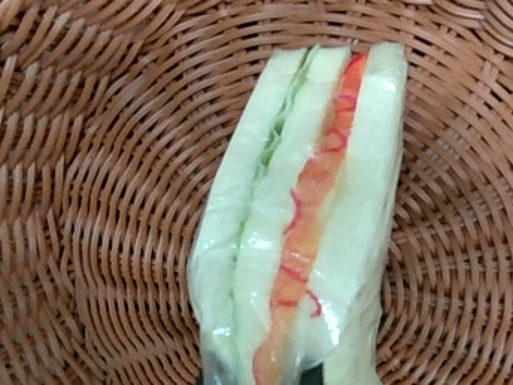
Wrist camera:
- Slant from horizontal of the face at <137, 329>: 2°
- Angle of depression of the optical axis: 71°
